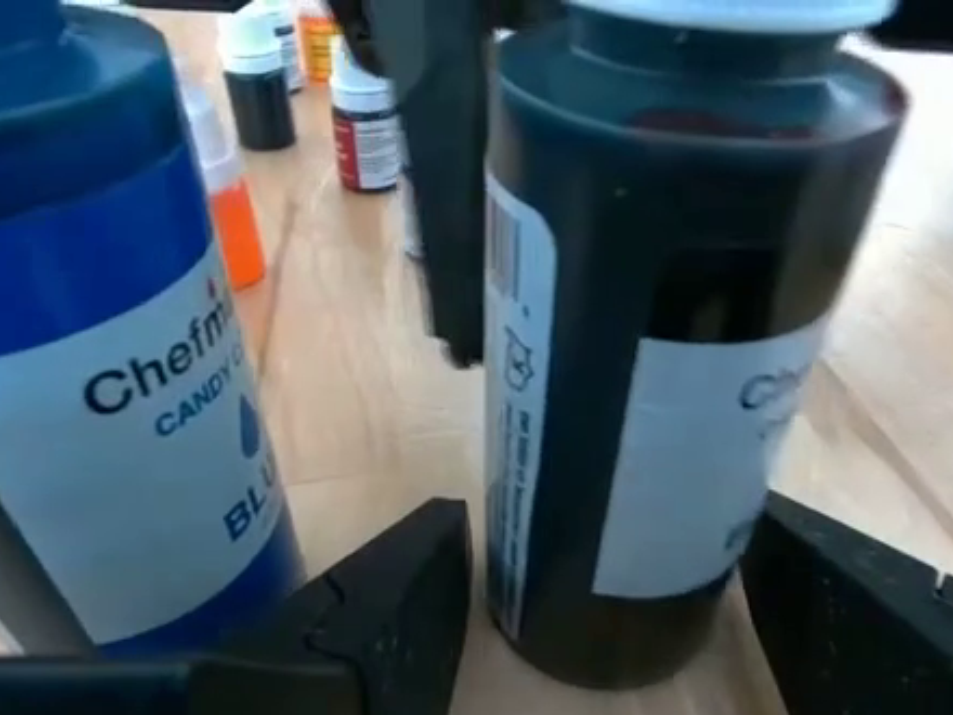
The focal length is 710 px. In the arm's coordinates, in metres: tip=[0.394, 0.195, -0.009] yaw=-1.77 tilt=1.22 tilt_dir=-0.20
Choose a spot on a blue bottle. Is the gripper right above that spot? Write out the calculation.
Blue bottle: at (59, 326)
Spot straight below the gripper: (605, 529)
Gap right in the image ≈ -0.047 m
Gap up in the image ≈ -0.028 m (measured in the arm's xy plane; from this camera angle, the point appears above the landing spot)
Image right, in the arm's axes = (cos(yaw), sin(yaw)) = (cos(-1.77), sin(-1.77)) = (-0.198, -0.980)
Image up, in the arm's axes = (-sin(yaw), cos(yaw)) = (0.980, -0.198)
Move = gap right × image right + gap up × image up = -0.047 × (-0.198, -0.980) + (-0.028) × (0.980, -0.198) = (-0.018, 0.052) m
Target = tip + move = (0.394, 0.195) + (-0.018, 0.052) = (0.376, 0.247) m
Distance to move = √((-0.018)² + 0.052²) = 0.055 m
Lined up (within 0.02 m)? 0.055 ≥ 0.02, so no
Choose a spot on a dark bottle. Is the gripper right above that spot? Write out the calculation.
Dark bottle: at (674, 326)
Spot straight below the gripper: (605, 529)
Gap right in the image ≈ 0.000 m
Gap up in the image ≈ -0.022 m (measured in the arm's xy plane; from this camera angle, the point appears above the landing spot)
Image right, in the arm's axes = (cos(yaw), sin(yaw)) = (cos(-1.77), sin(-1.77)) = (-0.198, -0.980)
Image up, in the arm's axes = (-sin(yaw), cos(yaw)) = (0.980, -0.198)
Move = gap right × image right + gap up × image up = 0.000 × (-0.198, -0.980) + (-0.022) × (0.980, -0.198) = (-0.022, 0.004) m
Target = tip + move = (0.394, 0.195) + (-0.022, 0.004) = (0.372, 0.199) m
Distance to move = √((-0.022)² + 0.004²) = 0.022 m
Lined up (within 0.02 m)? 0.022 ≥ 0.02, so no
